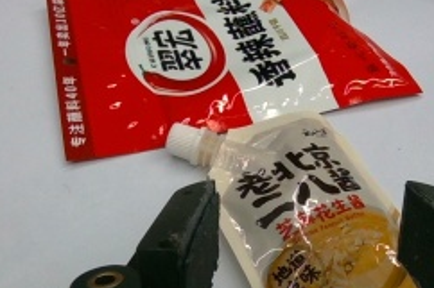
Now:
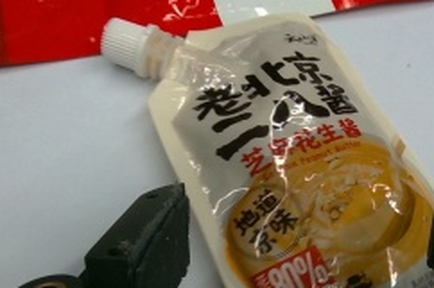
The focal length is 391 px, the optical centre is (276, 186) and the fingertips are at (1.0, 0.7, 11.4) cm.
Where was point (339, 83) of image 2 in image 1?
[346, 166]
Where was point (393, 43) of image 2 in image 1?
[386, 131]
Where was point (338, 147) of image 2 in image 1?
[347, 217]
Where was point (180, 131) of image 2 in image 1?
[227, 206]
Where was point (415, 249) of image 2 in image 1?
out of view
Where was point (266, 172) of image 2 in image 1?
[295, 237]
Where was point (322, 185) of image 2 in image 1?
[338, 246]
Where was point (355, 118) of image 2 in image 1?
[360, 194]
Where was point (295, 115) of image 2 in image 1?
[314, 193]
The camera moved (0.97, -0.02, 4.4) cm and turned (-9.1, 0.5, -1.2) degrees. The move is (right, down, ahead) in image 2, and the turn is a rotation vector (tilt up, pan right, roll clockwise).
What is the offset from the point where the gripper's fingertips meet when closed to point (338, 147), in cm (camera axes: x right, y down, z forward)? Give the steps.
In image 1: (347, 217)
Lens distortion: small
Corrected for the turn = (347, 217) rotated by (9.1, -0.5, 1.2) degrees = (343, 156)
Disparity in y = 156 - 147 = 9 px, too small to triangulate
Estimated depth ~ 13.5 cm
Right of the camera = (x - centre x) * depth / focal length = (338 - 276) * 13.5 / 391 = 2.1 cm
Down from the camera = (y - centre y) * depth / focal length = (147 - 186) * 13.5 / 391 = -1.3 cm
Offset = (right, down, depth) - fingertips = (2.1, -1.3, 13.5) - (1.0, 0.7, 11.4) = (1.1, -2.0, 2.1) cm
Would closing now pinch that exact spot? no
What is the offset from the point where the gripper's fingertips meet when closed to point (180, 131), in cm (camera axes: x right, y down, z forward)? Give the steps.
In image 1: (227, 206)
Lens distortion: small
Corrected for the turn = (227, 206) rotated by (9.1, -0.5, 1.2) degrees = (224, 143)
Disparity in x = 224 - 180 = 44 px
Pixels from centre = 224 - 276 = -52 px
Depth = (focal length * move right - pixels from centre * move ahead) / disparity = (391 * 0.97 - (-52) * 4.4) / 44 = (379.27 - (-228.8)) / 44 = 608.07 / 44 = 13.8 cm
Right of the camera = (x - centre x) * depth / focal length = (180 - 276) * 13.8 / 391 = -3.4 cm
Down from the camera = (y - centre y) * depth / focal length = (131 - 186) * 13.8 / 391 = -1.9 cm
Offset = (right, down, depth) - fingertips = (-3.4, -1.9, 13.8) - (1.0, 0.7, 11.4) = (-4.4, -2.6, 2.4) cm
Would closing now pinch that exact spot? no
